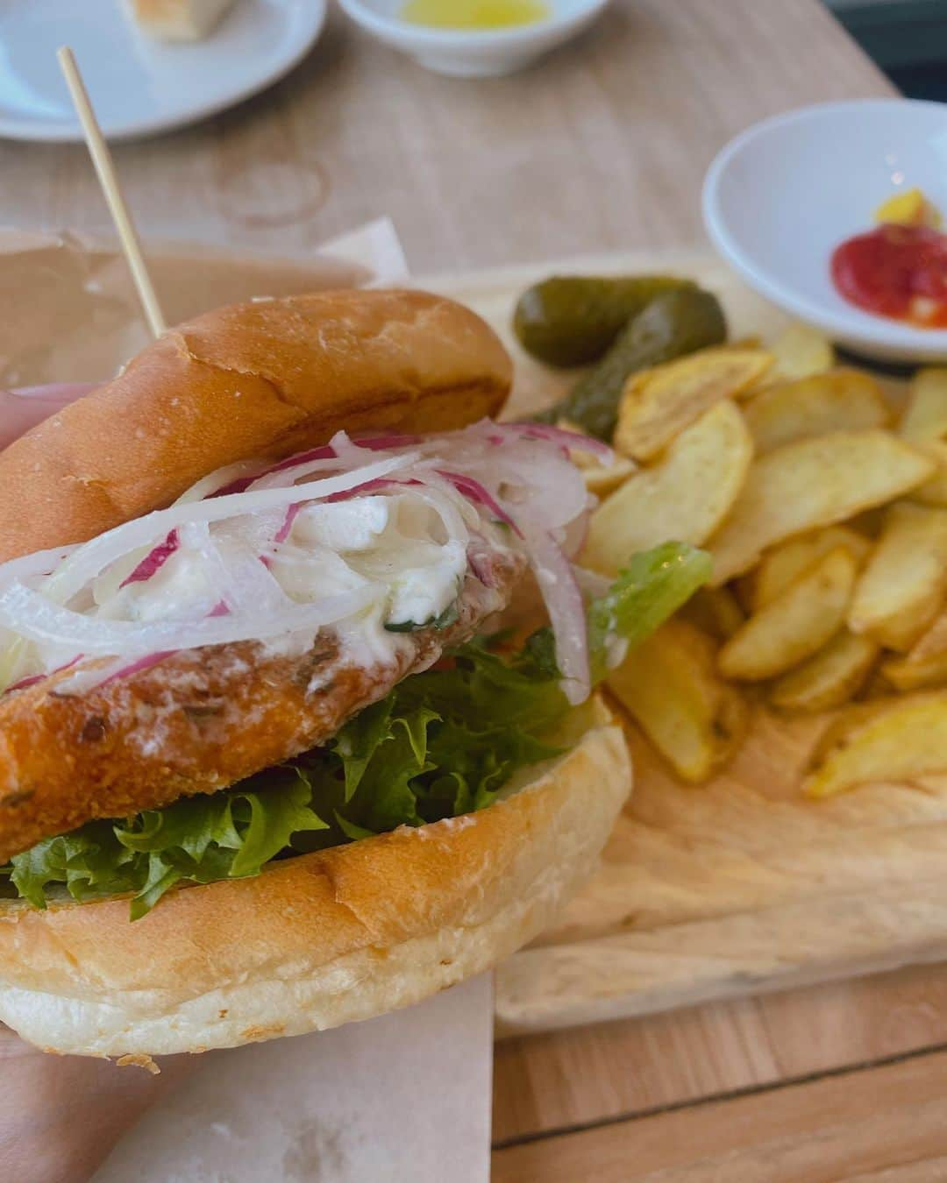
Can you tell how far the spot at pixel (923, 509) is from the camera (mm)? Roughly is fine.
The depth of the spot at pixel (923, 509) is 328 mm.

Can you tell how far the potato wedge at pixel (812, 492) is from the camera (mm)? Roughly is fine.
The depth of the potato wedge at pixel (812, 492) is 323 mm.

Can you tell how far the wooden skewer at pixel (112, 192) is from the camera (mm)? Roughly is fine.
The depth of the wooden skewer at pixel (112, 192) is 311 mm.

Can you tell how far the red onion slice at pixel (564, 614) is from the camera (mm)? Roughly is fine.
The depth of the red onion slice at pixel (564, 614) is 301 mm.

